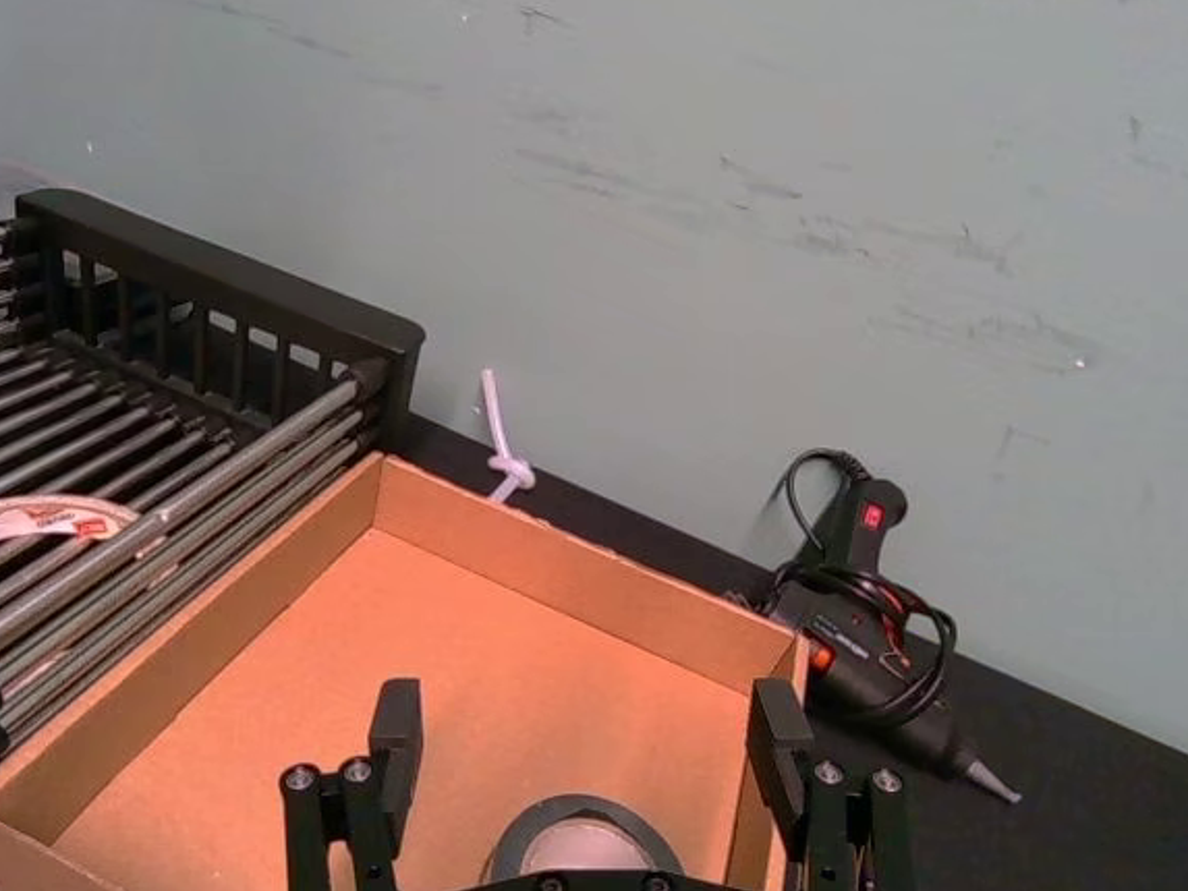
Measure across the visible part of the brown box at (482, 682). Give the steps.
Real span: about 26.5 cm
Endpoints: (42, 729), (802, 648)
Span in the image = sqrt((802 - 42)^2 + (729 - 648)^2) = 764 px
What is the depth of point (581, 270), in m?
0.414
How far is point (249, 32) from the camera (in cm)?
42.2
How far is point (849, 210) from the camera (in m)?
0.360
